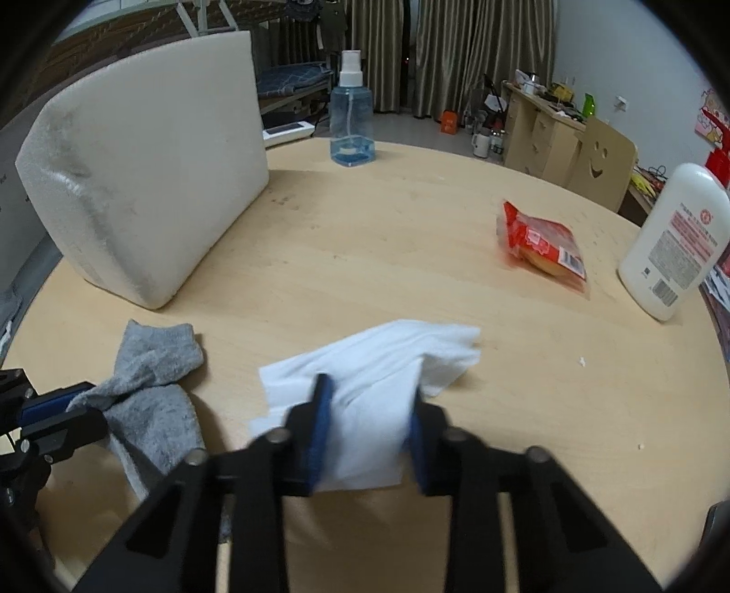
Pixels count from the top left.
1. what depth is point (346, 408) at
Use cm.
10.6 cm
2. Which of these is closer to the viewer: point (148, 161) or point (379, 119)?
point (148, 161)
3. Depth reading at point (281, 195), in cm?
23.2 cm
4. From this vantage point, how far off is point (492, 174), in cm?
26.9 cm
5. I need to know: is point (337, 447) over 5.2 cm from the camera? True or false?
true
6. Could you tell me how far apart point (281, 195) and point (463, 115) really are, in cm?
320.1 cm
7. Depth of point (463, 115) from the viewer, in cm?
239.7 cm
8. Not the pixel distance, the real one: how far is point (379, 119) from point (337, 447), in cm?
333.4 cm
